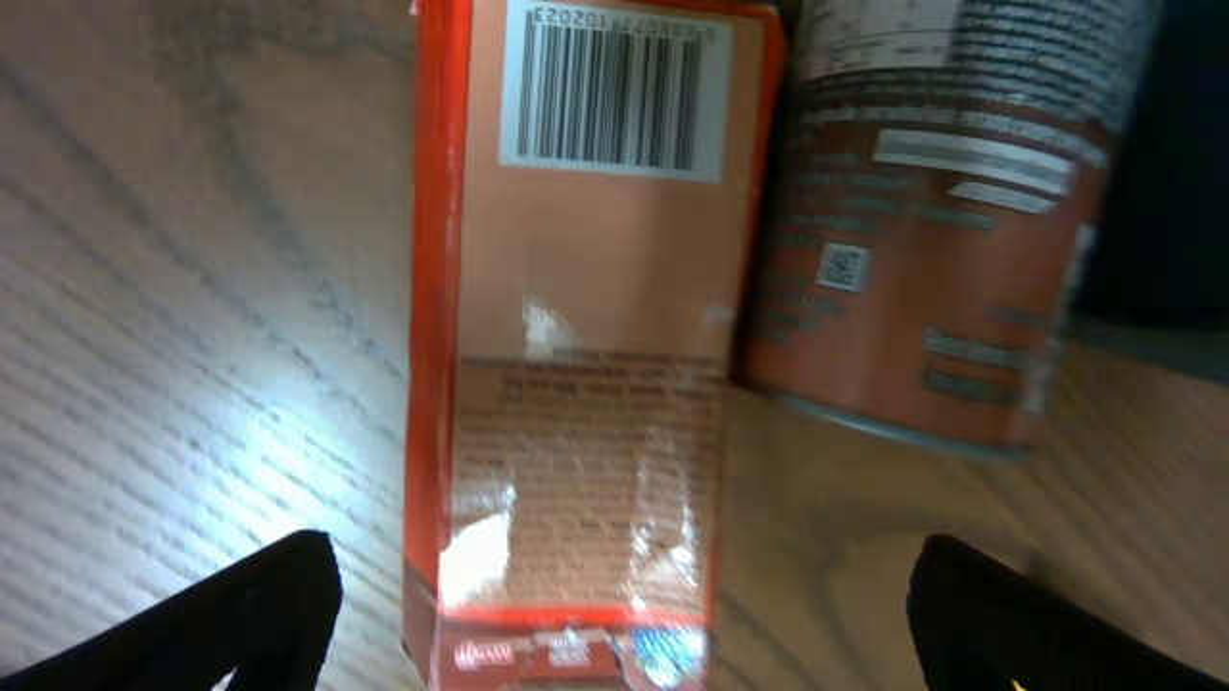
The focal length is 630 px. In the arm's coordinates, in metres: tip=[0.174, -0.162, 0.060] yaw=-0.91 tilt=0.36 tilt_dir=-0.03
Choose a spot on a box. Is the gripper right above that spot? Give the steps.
Box: at (596, 102)
Spot straight below the gripper: (582, 496)
Offset right in the picture ≈ 0.003 m
Offset up in the picture ≈ 0.072 m
Picture right, in the arm's axes = (cos(yaw), sin(yaw)) = (cos(-0.91), sin(-0.91)) = (0.614, -0.790)
Picture up, in the arm's axes = (-sin(yaw), cos(yaw)) = (0.790, 0.614)
Move = offset right * picture right + offset up * picture up = 0.003 * (0.614, -0.790) + 0.072 * (0.790, 0.614) = (0.059, 0.042) m
New position = tip + move = (0.174, -0.162) + (0.059, 0.042) = (0.233, -0.120) m
Distance to move = sqrt(0.059^2 + 0.042^2) = 0.072 m
Lined up (within 0.02 m)? 0.072 >= 0.02, so no
